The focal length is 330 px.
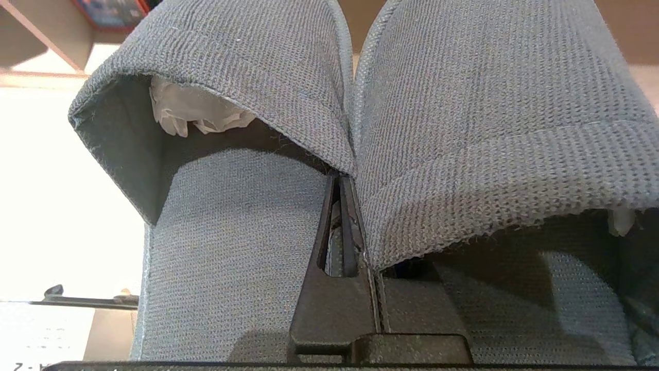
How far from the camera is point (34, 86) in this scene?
0.738 metres

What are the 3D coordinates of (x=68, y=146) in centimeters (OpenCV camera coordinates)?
(-56.0, -9.2, 72.0)

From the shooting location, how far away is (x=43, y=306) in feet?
1.297

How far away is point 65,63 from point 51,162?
0.685 ft

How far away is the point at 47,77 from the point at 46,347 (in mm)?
585

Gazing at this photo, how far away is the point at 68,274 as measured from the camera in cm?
64.9

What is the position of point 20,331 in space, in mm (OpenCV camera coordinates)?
(-358, 166, 392)

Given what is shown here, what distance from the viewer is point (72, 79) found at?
708 millimetres

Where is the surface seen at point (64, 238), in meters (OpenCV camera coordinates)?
(-0.527, 0.099, 0.668)

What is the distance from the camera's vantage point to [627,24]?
2.645 ft

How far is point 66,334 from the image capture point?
39.1cm

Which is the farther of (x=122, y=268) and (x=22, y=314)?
(x=122, y=268)

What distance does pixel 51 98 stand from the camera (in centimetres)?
74.8

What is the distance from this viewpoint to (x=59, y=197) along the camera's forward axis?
69.1 cm

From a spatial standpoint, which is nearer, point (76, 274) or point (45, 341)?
point (45, 341)

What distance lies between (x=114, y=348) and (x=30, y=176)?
0.531 m

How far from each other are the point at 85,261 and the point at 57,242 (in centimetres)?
7.1

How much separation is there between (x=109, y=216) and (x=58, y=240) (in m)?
0.104

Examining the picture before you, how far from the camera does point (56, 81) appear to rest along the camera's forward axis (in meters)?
0.715

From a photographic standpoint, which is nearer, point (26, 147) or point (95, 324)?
point (95, 324)

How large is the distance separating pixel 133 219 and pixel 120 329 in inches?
13.33
